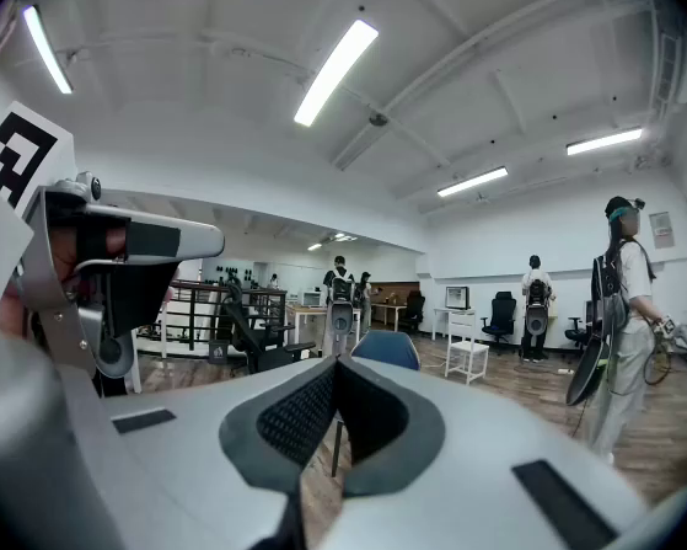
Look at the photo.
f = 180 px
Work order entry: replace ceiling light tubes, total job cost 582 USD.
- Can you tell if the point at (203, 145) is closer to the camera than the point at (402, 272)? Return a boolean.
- true
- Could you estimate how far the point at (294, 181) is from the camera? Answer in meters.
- 2.61 m
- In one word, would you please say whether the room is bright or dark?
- Bright
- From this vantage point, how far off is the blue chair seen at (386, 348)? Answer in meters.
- 1.13 m
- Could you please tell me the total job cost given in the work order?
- The total job cost is 582 USD.
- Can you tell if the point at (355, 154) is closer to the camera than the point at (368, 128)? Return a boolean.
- false
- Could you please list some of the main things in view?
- People, backpacks, chairs, desks, ceiling lights, gripper
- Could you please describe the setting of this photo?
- It is an indoor workspace with white walls and a wood-look floor.
